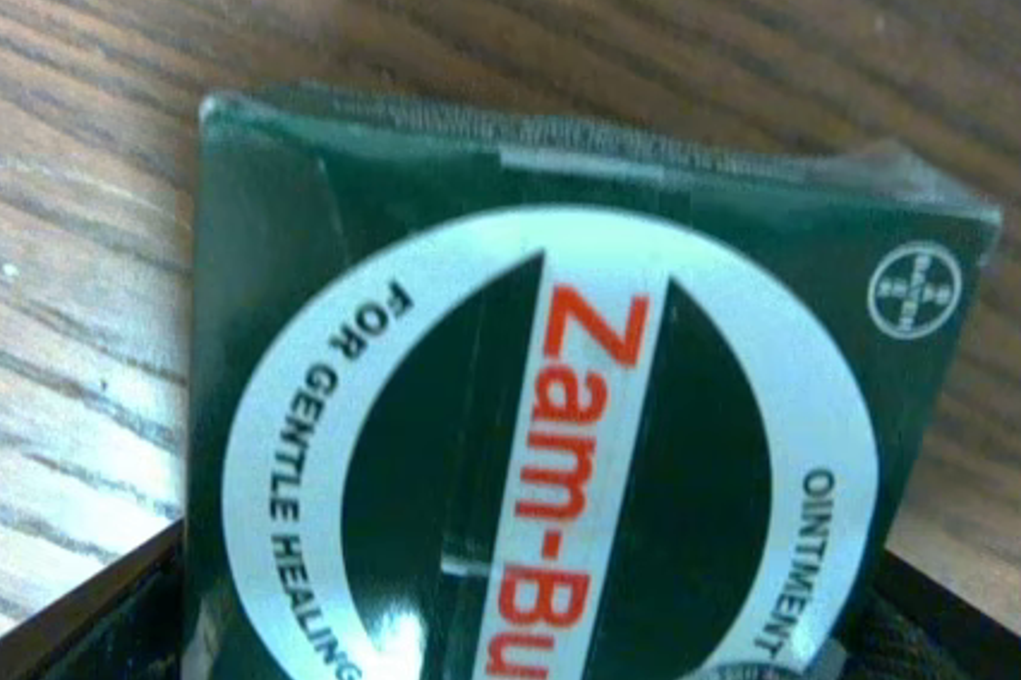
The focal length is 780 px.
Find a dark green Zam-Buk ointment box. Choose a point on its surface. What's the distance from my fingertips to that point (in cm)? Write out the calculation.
Where the fingertips would meet: at (481, 554), depth ≈ 9.5 cm
Dark green Zam-Buk ointment box: at (574, 336), depth ≈ 6.0 cm
Forward = object depth - fingertip depth = 6.0 - 9.5 = -3.5 cm
Right of the fingertips ≈ 0.7 cm
Down from the fingertips ≈ -2.9 cm
Total distance = √(forward² + right² + down²) = √((-3.5)² + 0.7² + (-2.9)²) = 4.6 cm
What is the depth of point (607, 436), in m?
0.06
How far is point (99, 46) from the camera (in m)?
0.08
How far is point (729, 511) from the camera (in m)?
0.07
